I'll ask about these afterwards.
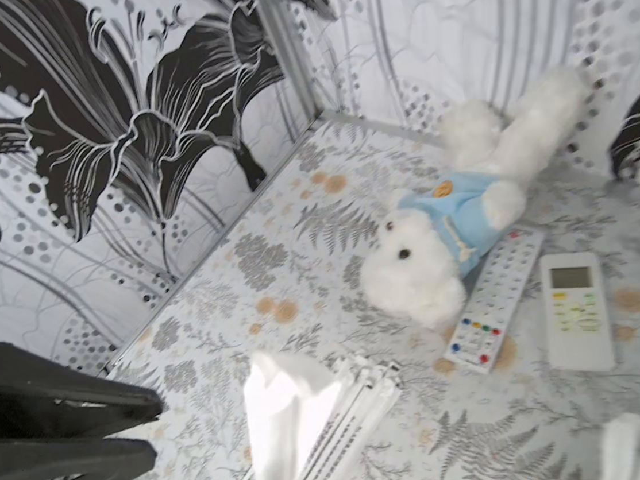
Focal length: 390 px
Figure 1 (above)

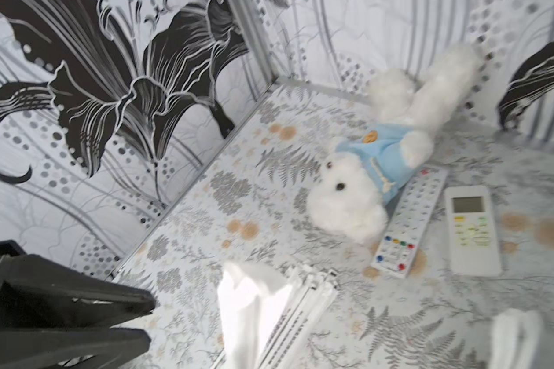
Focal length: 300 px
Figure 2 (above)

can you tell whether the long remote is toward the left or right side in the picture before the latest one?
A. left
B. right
B. right

